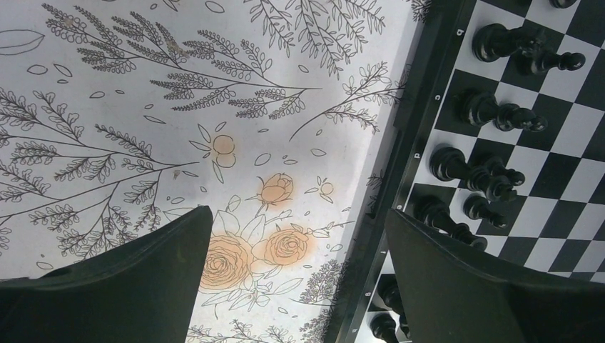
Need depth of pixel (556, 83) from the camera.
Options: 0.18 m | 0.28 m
0.18 m
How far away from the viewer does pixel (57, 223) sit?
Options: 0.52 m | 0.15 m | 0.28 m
0.15 m
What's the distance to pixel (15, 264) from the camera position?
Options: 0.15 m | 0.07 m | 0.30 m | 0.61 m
0.15 m
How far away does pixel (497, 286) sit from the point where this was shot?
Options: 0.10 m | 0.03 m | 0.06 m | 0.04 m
0.06 m
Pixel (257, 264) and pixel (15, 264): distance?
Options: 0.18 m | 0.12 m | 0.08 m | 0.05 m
0.12 m
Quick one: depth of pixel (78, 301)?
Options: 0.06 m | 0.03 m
0.06 m
